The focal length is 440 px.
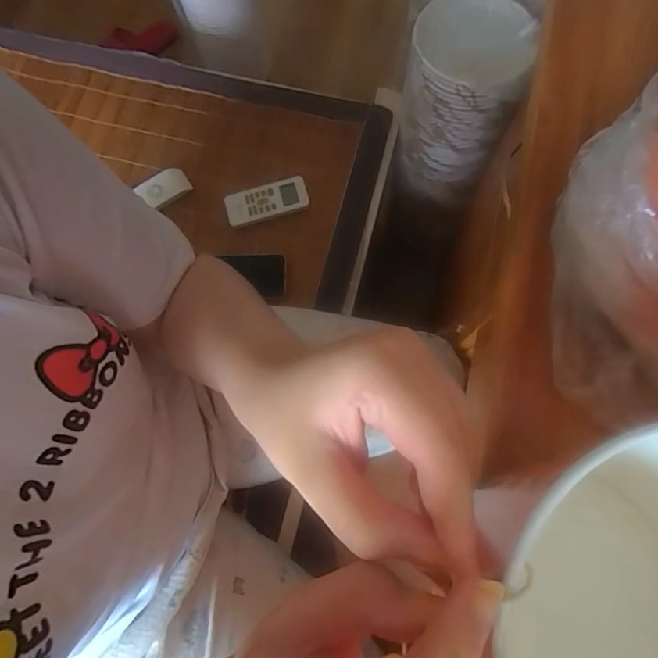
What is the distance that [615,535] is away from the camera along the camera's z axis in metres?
0.266

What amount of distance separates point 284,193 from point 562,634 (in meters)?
0.631

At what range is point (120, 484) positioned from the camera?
332 mm

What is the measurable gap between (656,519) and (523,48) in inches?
21.95

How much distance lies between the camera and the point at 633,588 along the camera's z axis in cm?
25.1

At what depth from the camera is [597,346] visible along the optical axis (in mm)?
285

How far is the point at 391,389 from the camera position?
0.508 ft

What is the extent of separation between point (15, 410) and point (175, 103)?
69.5cm

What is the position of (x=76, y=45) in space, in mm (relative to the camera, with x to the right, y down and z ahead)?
(-460, -515, 807)

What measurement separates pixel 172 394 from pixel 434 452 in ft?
1.007

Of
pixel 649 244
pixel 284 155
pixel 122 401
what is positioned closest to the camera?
pixel 649 244

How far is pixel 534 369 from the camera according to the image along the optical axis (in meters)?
0.289

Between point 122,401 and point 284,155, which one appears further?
point 284,155

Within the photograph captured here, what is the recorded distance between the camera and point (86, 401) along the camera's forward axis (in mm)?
283

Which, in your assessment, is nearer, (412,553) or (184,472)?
(412,553)

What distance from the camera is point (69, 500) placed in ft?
0.935

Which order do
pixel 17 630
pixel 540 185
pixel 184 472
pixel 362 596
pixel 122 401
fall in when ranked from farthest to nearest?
pixel 540 185, pixel 184 472, pixel 122 401, pixel 17 630, pixel 362 596

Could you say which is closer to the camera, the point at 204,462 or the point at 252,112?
the point at 204,462

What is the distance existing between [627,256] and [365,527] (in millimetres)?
203

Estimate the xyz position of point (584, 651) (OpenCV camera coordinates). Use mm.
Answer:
(148, 187, 250)

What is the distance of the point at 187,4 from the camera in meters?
0.953

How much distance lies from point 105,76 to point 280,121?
0.341m

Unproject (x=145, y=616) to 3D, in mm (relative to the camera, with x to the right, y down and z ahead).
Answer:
(-169, 265, 402)
